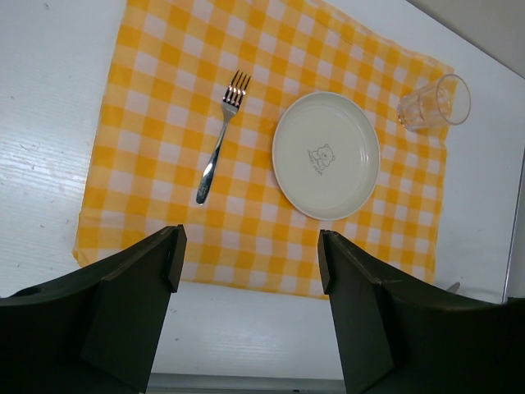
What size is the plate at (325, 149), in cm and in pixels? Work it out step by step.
Physical size ≈ 19.8 cm
Edge pixels: (326, 92), (326, 219)
Apparent size = 219 - 92 = 127 px
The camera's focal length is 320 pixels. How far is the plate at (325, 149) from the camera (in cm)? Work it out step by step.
Depth = focal length * physical size / apparent size = 320 * 19.8 / 127 = 49.9 cm
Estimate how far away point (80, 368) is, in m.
0.073
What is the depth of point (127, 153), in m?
0.398
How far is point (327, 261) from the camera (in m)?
0.138
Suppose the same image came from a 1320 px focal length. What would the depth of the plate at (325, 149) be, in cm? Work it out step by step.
Depth = focal length * physical size / apparent size = 1320 * 19.8 / 127 = 205.8 cm
